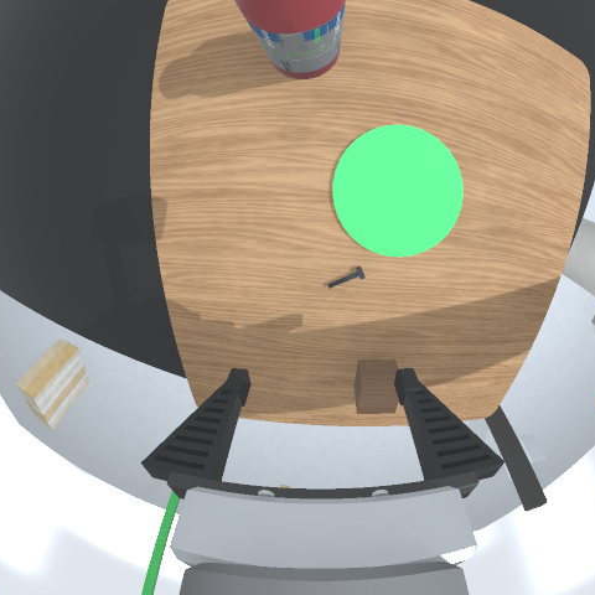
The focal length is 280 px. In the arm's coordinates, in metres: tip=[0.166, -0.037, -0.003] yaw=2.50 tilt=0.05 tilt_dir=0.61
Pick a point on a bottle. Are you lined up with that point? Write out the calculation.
Bottle: at (298, 34)
Spot straight below the gripper: (324, 293)
Gap right in the picture: about -0.011 m
Gap up in the picture: about 0.159 m
Picture right, in the arm's axes = (cos(yaw), sin(yaw)) = (cos(2.50), sin(2.50)) = (-0.801, 0.598)
Picture up, in the arm's axes = (-sin(yaw), cos(yaw)) = (-0.598, -0.801)
Move = gap right * picture right + gap up * picture up = -0.011 * (-0.801, 0.598) + 0.159 * (-0.598, -0.801) = (-0.086, -0.134) m
Goal = tip + move = (0.166, -0.037) + (-0.086, -0.134) = (0.080, -0.171) m
Length of the move = sqrt((-0.086)^2 + (-0.134)^2) = 0.159 m
Lined up (within 0.02 m)? 0.159 >= 0.02, so no
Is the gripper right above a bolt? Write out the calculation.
Bolt: at (348, 278)
Spot straight below the gripper: (324, 293)
Gap right in the picture: about 0.018 m
Gap up in the picture: about 0.016 m
Picture right, in the arm's axes = (cos(yaw), sin(yaw)) = (cos(2.50), sin(2.50)) = (-0.801, 0.598)
Picture up, in the arm's axes = (-sin(yaw), cos(yaw)) = (-0.598, -0.801)
Move = gap right * picture right + gap up * picture up = 0.018 * (-0.801, 0.598) + 0.016 * (-0.598, -0.801) = (-0.024, -0.002) m
Goal = tip + move = (0.166, -0.037) + (-0.024, -0.002) = (0.142, -0.039) m
Length of the move = sqrt((-0.024)^2 + (-0.002)^2) = 0.024 m
Lined up (within 0.02 m)? 0.024 >= 0.02, so no
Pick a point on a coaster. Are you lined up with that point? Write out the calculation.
Coaster: at (397, 190)
Spot straight below the gripper: (324, 293)
Gap right in the picture: about 0.050 m
Gap up in the picture: about 0.082 m
Picture right, in the arm's axes = (cos(yaw), sin(yaw)) = (cos(2.50), sin(2.50)) = (-0.801, 0.598)
Picture up, in the arm's axes = (-sin(yaw), cos(yaw)) = (-0.598, -0.801)
Move = gap right * picture right + gap up * picture up = 0.050 * (-0.801, 0.598) + 0.082 * (-0.598, -0.801) = (-0.089, -0.036) m
Goal = tip + move = (0.166, -0.037) + (-0.089, -0.036) = (0.077, -0.073) m
Length of the move = sqrt((-0.089)^2 + (-0.036)^2) = 0.096 m
Lined up (within 0.02 m)? 0.096 >= 0.02, so no
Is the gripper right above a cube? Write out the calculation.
Cube: at (376, 387)
Spot straight below the gripper: (324, 293)
Gap right in the picture: about 0.043 m
Gap up in the picture: about -0.068 m
Picture right, in the arm's axes = (cos(yaw), sin(yaw)) = (cos(2.50), sin(2.50)) = (-0.801, 0.598)
Picture up, in the arm's axes = (-sin(yaw), cos(yaw)) = (-0.598, -0.801)
Move = gap right * picture right + gap up * picture up = 0.043 * (-0.801, 0.598) + (-0.068) * (-0.598, -0.801) = (0.006, 0.080) m
Goal = tip + move = (0.166, -0.037) + (0.006, 0.080) = (0.172, 0.043) m
Length of the move = sqrt(0.006^2 + 0.080^2) = 0.080 m
Lined up (within 0.02 m)? 0.080 >= 0.02, so no
